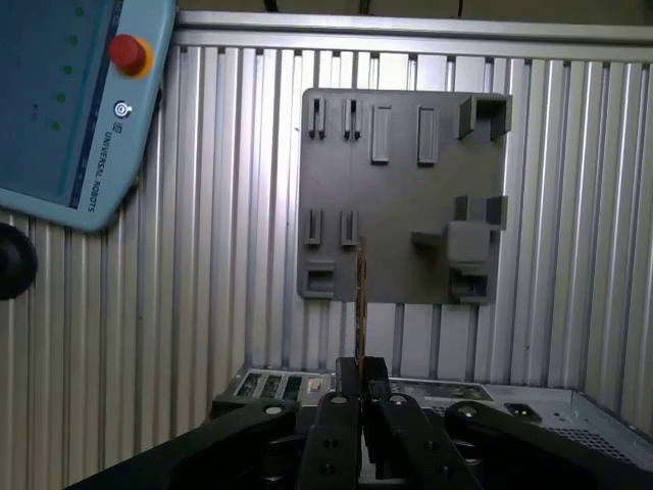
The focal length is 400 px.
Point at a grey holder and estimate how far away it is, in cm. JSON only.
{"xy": [402, 167], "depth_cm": 41.2}
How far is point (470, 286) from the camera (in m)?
0.399
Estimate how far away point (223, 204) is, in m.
0.424
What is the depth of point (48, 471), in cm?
44.3
